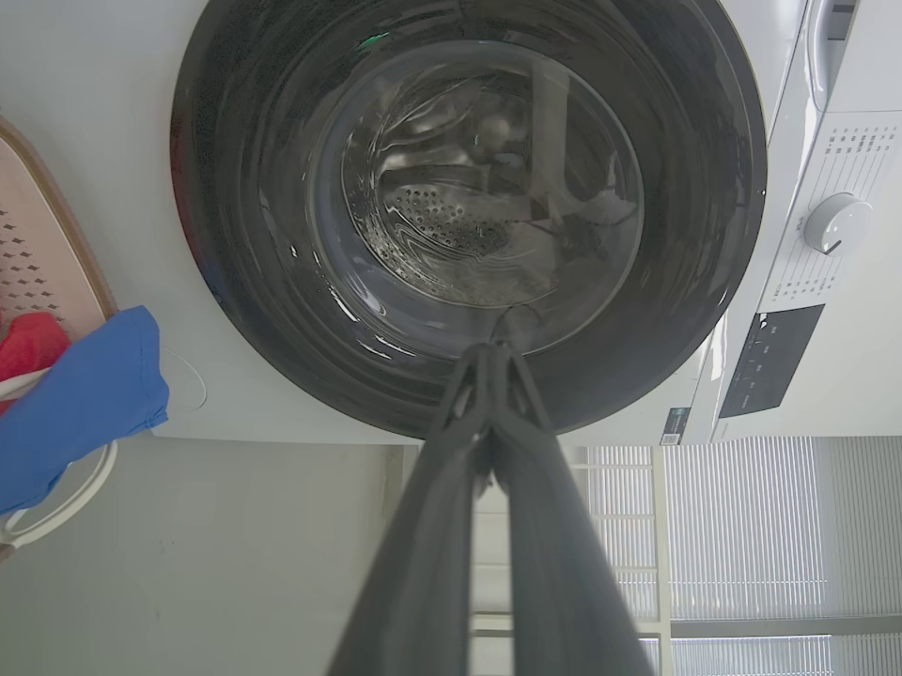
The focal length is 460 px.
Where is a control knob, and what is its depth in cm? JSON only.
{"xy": [836, 223], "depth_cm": 41.6}
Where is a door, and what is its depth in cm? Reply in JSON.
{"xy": [241, 215], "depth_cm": 38.4}
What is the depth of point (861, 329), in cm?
51.8
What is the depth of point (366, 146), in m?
0.415
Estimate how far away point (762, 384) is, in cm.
54.1
